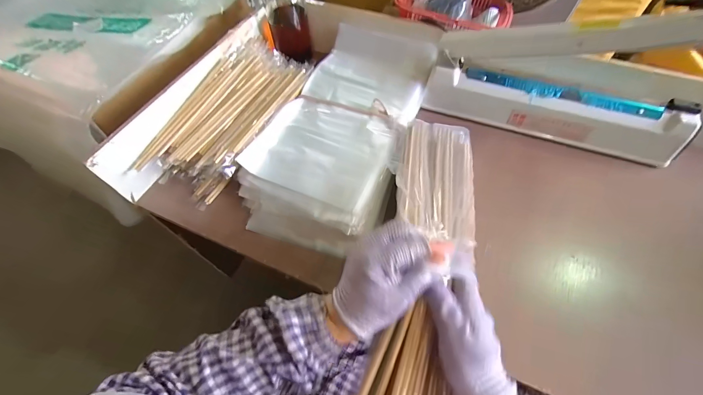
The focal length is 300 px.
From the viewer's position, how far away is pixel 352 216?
434mm

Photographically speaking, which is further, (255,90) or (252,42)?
(252,42)

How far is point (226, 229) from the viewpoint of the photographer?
0.472 m

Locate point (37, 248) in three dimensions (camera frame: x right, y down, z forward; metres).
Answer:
(-1.363, 0.219, 1.309)

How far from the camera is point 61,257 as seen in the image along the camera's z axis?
1337 millimetres

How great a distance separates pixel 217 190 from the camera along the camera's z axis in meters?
0.515

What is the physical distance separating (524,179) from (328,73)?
16.37 inches

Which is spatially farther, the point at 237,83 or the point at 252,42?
the point at 252,42

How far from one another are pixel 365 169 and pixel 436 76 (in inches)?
9.23

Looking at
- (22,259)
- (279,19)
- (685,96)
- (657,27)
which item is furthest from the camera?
(22,259)

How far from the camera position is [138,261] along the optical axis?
4.919 feet

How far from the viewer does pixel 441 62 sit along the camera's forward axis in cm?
53.7

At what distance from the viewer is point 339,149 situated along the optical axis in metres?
0.494

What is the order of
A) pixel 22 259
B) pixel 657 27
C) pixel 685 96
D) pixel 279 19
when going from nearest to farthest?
1. pixel 657 27
2. pixel 685 96
3. pixel 279 19
4. pixel 22 259

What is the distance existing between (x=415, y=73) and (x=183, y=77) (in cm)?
41.5

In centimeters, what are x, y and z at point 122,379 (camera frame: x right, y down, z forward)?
(-20.1, 16.0, 26.5)

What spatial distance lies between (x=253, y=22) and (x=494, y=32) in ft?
1.521

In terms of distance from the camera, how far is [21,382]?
3.756ft

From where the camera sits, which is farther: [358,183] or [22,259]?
[22,259]

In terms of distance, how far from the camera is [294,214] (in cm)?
44.2

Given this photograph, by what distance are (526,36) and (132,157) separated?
677mm

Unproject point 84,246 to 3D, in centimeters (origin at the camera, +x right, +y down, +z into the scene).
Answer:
(-123.1, 22.8, 139.2)

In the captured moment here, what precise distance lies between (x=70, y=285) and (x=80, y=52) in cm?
127.5
